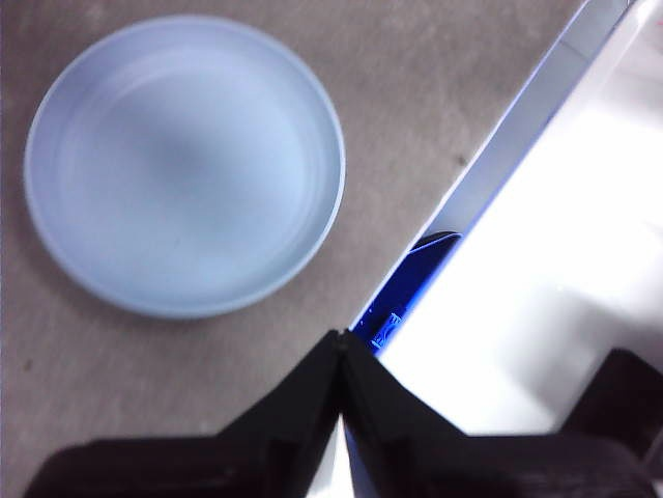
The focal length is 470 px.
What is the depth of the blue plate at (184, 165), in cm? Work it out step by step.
Actual span ≈ 20.2 cm
Edge pixels: (24, 167), (344, 167)
Apparent span = 344 - 24 = 320 px
Depth = focal length × actual span / apparent span = 470 × 20.2 / 320 = 29.7 cm
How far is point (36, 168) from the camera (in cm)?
30.0
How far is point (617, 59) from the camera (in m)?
0.360
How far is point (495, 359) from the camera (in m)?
0.317
